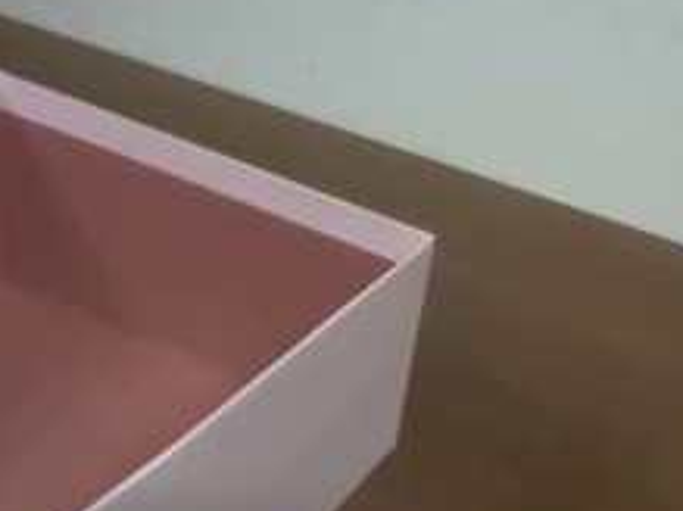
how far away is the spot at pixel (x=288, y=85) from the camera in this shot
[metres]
approx. 0.700 metres
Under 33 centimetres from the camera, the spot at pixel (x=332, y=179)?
no
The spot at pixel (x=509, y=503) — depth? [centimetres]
approx. 37.4 centimetres
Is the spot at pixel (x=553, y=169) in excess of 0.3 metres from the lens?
yes
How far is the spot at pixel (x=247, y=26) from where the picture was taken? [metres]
approx. 0.698 metres
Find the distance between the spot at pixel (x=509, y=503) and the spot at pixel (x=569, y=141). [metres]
approx. 0.309 metres
